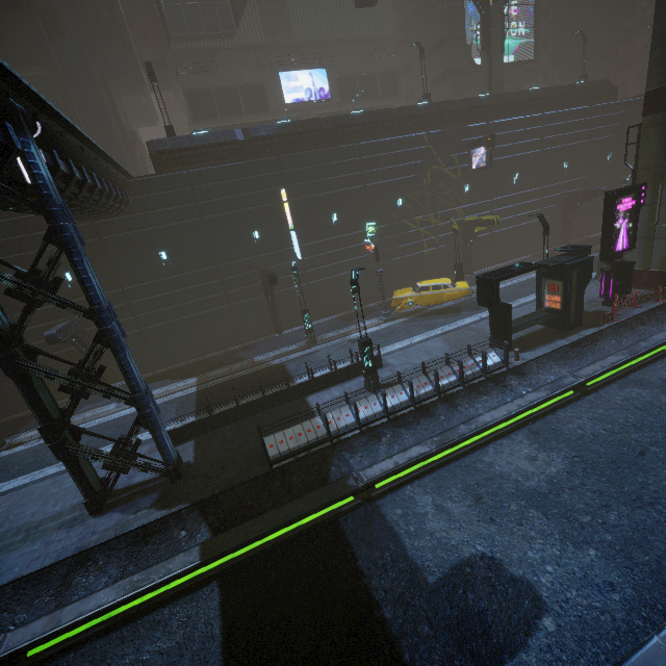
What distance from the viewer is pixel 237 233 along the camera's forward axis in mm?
22984

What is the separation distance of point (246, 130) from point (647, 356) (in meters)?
25.8

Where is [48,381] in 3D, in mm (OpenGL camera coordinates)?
(-18202, -3095, -21297)

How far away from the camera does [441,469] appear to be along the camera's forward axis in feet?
37.9

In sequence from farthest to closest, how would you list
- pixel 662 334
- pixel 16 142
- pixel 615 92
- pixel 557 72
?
pixel 557 72 → pixel 615 92 → pixel 662 334 → pixel 16 142

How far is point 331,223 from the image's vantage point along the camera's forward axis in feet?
82.3

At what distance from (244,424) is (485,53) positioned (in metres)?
37.8

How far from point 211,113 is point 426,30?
85.6 feet

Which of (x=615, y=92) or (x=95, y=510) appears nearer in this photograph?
(x=95, y=510)

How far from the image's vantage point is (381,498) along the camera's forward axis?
10.9 metres

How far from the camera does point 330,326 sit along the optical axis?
80.7ft

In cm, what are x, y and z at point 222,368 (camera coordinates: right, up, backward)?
(-703, -228, -2112)

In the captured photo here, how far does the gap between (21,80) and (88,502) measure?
12.0 m

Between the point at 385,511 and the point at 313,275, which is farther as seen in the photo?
the point at 313,275

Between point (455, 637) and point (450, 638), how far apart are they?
0.12m

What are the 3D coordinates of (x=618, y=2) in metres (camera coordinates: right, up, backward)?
(35.38, 40.93, -41.25)

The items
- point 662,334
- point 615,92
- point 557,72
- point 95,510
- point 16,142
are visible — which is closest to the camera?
point 16,142

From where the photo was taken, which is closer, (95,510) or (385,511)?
(385,511)

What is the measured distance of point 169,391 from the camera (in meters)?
19.5

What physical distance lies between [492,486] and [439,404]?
12.0 ft

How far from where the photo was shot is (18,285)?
8.96 m

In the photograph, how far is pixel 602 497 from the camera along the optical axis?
31.0ft

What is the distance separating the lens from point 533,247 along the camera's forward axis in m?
32.8
